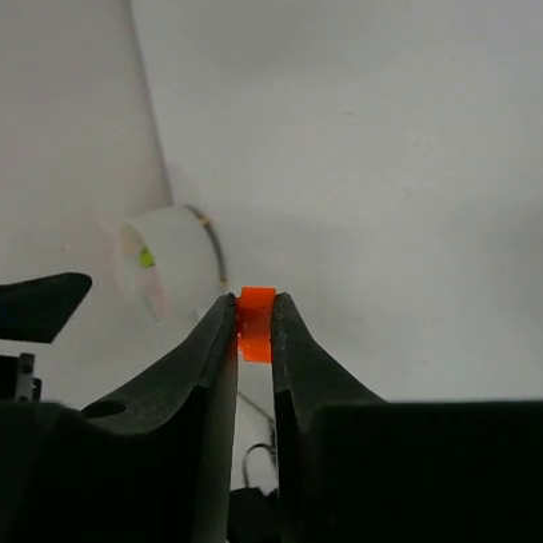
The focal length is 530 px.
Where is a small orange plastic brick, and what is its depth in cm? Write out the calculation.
Pixel: (256, 299)
Edge pixels: (252, 361), (257, 288)
Size in pixels = sqrt((257 - 252)**2 + (361 - 288)**2) = 73 px
Actual size ~ 2.0 cm
Distance from the camera = focal length * actual size / size in pixels = 530 * 2.0 / 73 = 14.5 cm
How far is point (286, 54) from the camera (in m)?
0.460
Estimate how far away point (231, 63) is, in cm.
53.3
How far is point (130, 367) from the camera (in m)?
0.805
